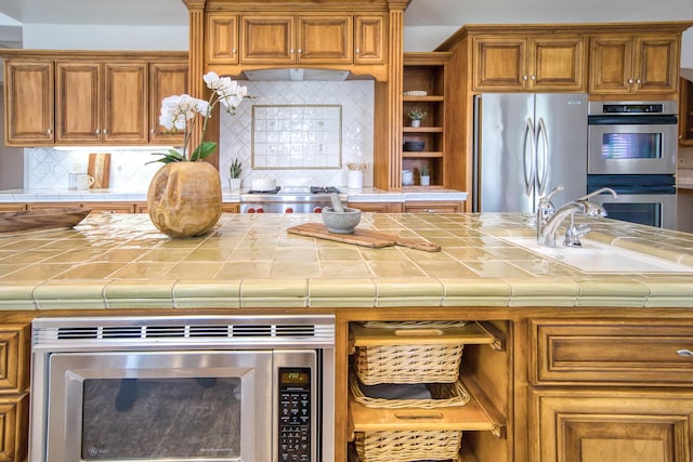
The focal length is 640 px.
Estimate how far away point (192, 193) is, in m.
2.07
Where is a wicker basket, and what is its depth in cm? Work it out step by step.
Pixel: (435, 401)
Edge pixels: (352, 396), (469, 397)
Size in pixels = sqrt((469 - 352)^2 + (397 - 396)^2) = 117 px
Physical size: about 34.3 cm
Depth = focal length * physical size / size in pixels = 640 * 34.3 / 117 = 187.6 cm
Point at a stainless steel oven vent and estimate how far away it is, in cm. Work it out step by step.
Pixel: (182, 330)
Edge pixels: (33, 332), (334, 330)
Size in pixels = sqrt((334 - 33)^2 + (332 - 330)^2) = 301 px
Physical size: about 78.2 cm
Depth = focal length * physical size / size in pixels = 640 * 78.2 / 301 = 166.3 cm
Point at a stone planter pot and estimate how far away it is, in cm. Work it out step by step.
Pixel: (184, 199)
Edge pixels: (165, 233), (206, 162)
Size in pixels = sqrt((206 - 165)^2 + (233 - 162)^2) = 82 px
Physical size: about 26.6 cm
Depth = focal length * physical size / size in pixels = 640 * 26.6 / 82 = 207.6 cm
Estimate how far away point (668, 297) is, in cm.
165.2
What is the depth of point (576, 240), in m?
2.15
